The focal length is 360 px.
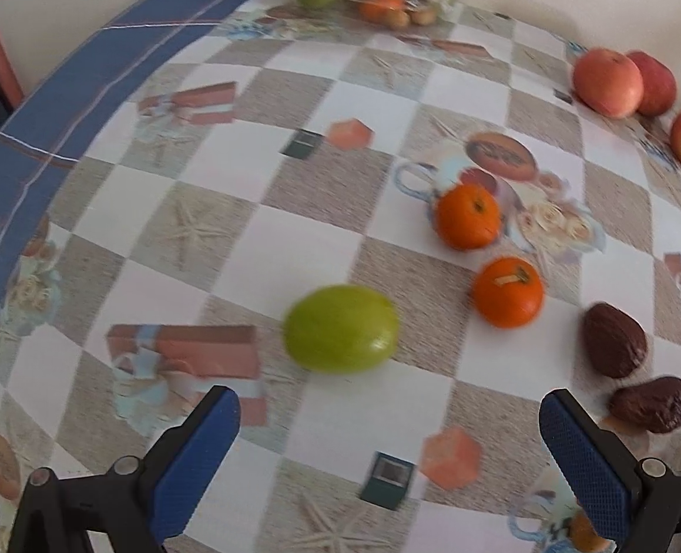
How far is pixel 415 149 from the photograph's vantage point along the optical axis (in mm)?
223

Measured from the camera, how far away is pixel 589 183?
0.211 m

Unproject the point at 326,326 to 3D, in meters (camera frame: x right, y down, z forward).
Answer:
(-0.006, 0.020, 0.143)

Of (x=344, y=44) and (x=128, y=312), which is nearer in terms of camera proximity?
(x=128, y=312)

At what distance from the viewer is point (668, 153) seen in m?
0.237

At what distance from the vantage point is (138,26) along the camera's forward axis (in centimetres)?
34.8

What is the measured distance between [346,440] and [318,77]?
0.255 m

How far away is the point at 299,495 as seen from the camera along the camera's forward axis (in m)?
0.143

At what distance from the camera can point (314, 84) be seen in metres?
0.252

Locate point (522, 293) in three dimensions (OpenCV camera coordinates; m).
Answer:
(0.083, 0.008, 0.151)

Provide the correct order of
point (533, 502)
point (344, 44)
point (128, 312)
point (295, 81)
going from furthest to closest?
point (344, 44), point (295, 81), point (128, 312), point (533, 502)

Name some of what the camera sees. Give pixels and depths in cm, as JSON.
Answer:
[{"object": "green fruit", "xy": [343, 329], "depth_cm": 14.2}]

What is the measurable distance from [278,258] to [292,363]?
5.8cm

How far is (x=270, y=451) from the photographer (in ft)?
0.498

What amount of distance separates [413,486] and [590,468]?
0.317ft

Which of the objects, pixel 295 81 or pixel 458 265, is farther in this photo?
pixel 295 81

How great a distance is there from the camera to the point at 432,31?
0.302 metres

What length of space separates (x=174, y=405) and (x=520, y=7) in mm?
524
